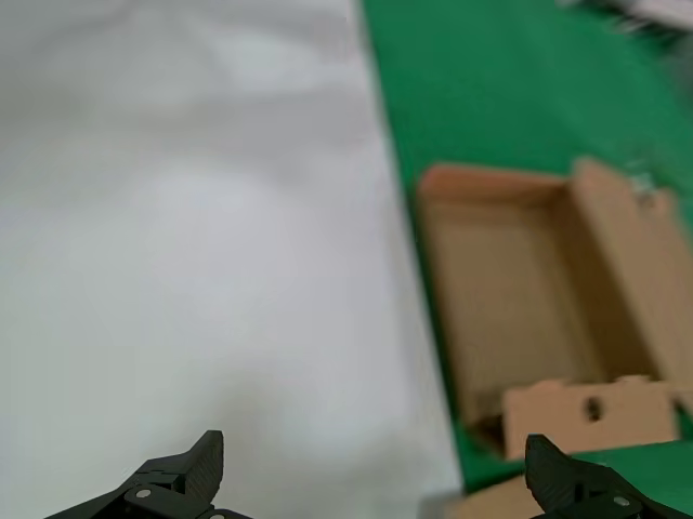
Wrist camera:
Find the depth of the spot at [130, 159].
around 0.378 m
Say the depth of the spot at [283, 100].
around 0.474 m
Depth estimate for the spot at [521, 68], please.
around 0.630 m
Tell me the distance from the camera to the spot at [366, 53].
around 0.558 m
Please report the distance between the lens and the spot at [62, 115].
around 0.377 m
